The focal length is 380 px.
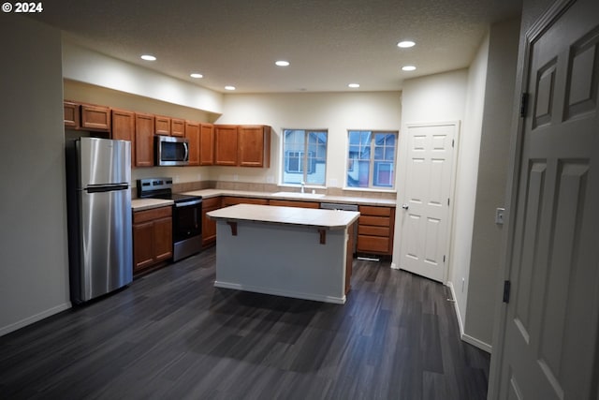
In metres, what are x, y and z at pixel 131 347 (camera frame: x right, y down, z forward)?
(-1.32, 1.16, 2.96)

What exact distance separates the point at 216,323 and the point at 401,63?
11.0 ft

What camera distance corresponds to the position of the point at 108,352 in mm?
2863

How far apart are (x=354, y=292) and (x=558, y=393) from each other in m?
3.36

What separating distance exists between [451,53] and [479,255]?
207 cm

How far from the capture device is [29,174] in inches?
127

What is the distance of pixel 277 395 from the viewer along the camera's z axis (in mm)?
2396

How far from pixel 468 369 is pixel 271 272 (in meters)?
2.13

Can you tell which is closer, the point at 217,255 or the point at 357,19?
the point at 357,19

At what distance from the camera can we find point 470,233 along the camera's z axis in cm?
328

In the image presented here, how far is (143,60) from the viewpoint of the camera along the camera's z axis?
4.49 m

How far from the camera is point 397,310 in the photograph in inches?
151

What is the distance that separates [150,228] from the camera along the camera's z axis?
15.4 feet

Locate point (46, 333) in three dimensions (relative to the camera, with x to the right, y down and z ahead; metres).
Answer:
(-2.11, 1.11, 3.14)

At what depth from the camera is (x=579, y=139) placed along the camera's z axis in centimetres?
97

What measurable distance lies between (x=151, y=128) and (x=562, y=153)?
4.98 m

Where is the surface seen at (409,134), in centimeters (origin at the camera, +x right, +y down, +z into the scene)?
(147, -87, 502)

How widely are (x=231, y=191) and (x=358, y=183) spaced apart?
2.28m

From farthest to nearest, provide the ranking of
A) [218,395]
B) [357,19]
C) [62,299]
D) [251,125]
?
[251,125] → [62,299] → [357,19] → [218,395]

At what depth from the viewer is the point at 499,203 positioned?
3010mm

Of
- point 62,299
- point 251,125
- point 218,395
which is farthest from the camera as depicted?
point 251,125

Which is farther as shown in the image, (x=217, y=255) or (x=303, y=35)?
(x=217, y=255)

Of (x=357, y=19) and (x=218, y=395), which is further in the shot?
(x=357, y=19)
